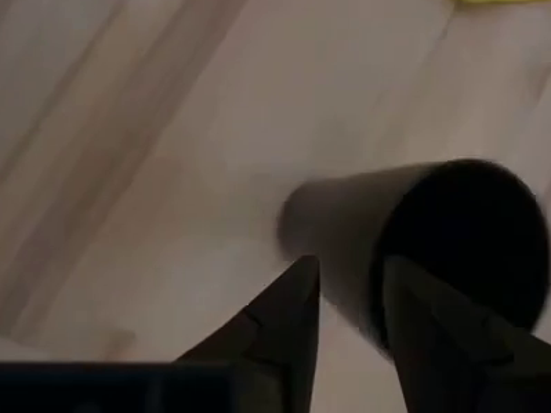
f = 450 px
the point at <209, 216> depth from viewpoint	249 mm
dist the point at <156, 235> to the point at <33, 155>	69 mm
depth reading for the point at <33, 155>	226 mm
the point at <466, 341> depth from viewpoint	63 mm
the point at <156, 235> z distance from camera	243 mm
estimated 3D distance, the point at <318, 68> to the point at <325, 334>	160 mm
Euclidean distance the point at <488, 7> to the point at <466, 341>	300 mm
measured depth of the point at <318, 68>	260 mm
